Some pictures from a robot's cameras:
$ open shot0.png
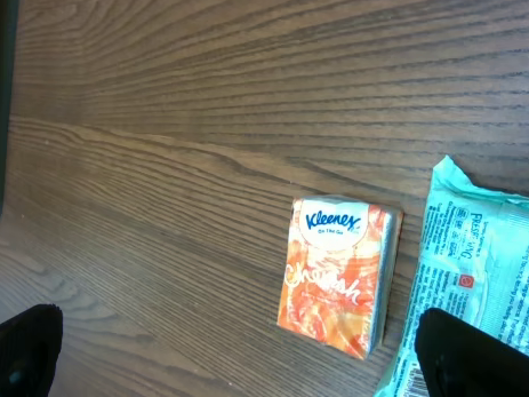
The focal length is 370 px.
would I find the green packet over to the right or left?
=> Right.
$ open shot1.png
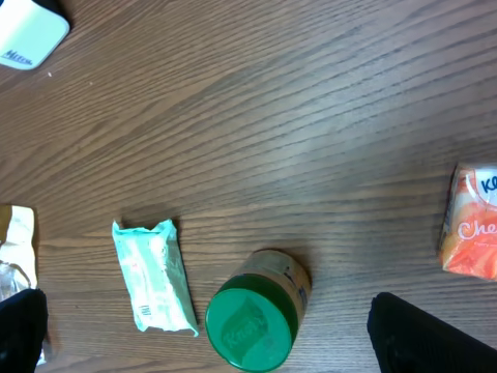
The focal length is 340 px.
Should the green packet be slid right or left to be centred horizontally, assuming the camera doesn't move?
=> Right.
